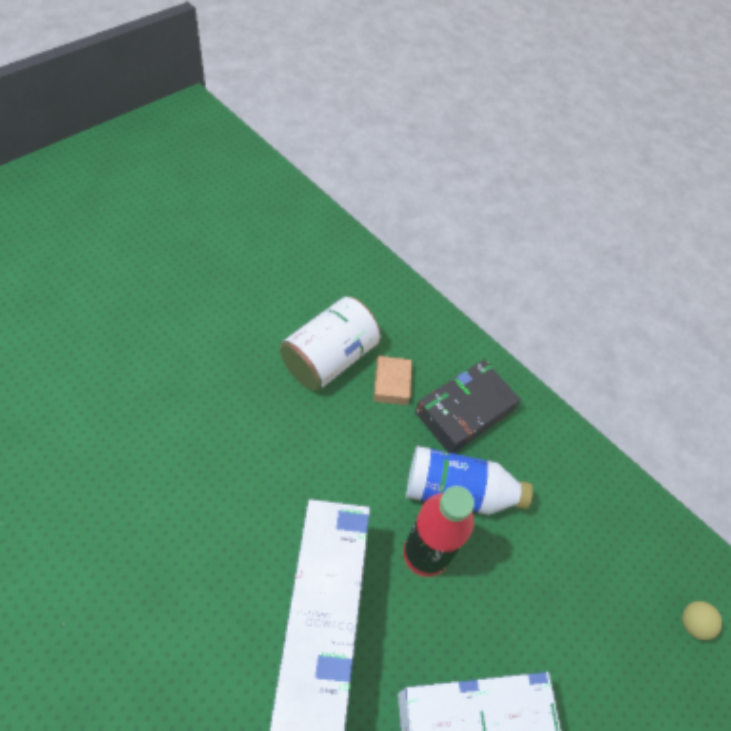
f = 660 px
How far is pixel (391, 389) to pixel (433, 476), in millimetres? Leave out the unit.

142

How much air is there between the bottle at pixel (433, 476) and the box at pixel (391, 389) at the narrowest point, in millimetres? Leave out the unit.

74

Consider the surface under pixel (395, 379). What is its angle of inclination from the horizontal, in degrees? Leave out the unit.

0

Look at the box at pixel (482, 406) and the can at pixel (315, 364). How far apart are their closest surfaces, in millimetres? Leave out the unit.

94

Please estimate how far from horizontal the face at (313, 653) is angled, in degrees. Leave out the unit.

0

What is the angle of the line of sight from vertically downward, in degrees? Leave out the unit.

32

